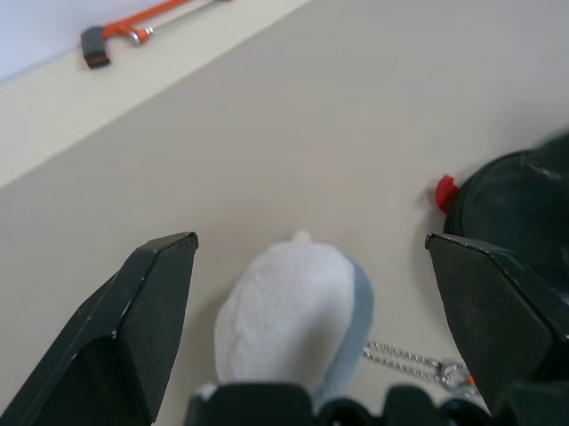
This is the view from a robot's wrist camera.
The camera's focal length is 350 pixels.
How much distance separates the camera from point [142, 260]?
(A) 0.138 m (B) 0.496 m (C) 0.073 m (D) 0.262 m
-> C
How long would a straight line from point [142, 260] to point [142, 366] be?
(A) 0.191 m (B) 0.044 m (C) 0.021 m (D) 0.091 m
-> C
Where along the depth axis is point [467, 257], counting from the camera?
(A) 0.084 m (B) 0.144 m
-> A
What distance is there between point [489, 282] and point [467, 257]?
-> 0.011 m
What's the camera depth reading for point [433, 241]?
(A) 0.026 m (B) 0.052 m (C) 0.107 m
-> C
Estimate how far point [554, 308] lies from point [433, 241] in the physical scene.
(A) 0.045 m (B) 0.029 m
-> A
Let me know whether point [489, 282] is farther from the camera than 0.046 m.
(A) Yes (B) No
-> A
